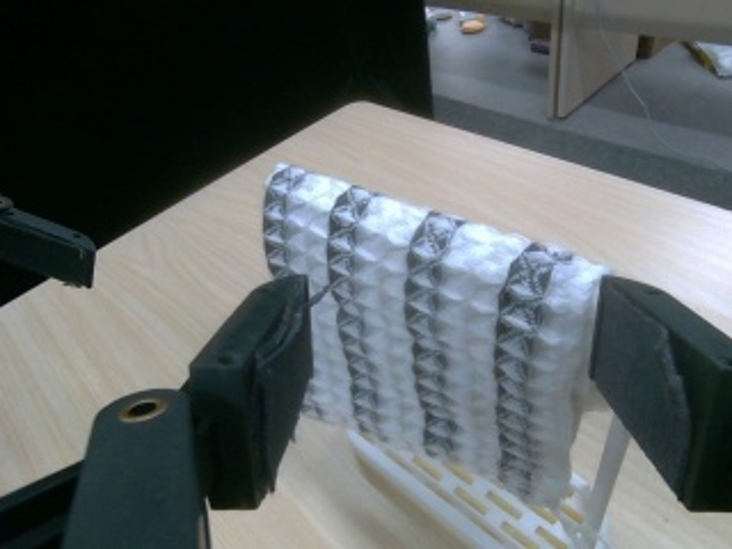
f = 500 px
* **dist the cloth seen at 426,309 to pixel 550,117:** 1.76m
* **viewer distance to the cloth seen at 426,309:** 0.17m
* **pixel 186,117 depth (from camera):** 1.21m
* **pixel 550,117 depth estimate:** 1.71m
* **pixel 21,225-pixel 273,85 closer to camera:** pixel 21,225
